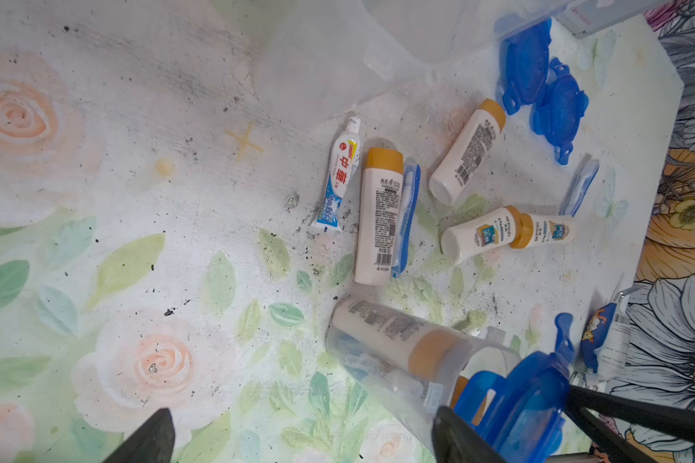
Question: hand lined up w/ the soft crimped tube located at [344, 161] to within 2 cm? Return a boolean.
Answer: False

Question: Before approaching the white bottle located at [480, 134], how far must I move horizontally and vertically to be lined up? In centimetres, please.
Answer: Right 18.4 cm; up 5.5 cm.

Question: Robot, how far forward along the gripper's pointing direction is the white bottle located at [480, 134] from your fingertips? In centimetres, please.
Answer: 27.5 cm.

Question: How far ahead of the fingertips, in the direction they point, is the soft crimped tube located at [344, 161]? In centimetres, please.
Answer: 20.9 cm.

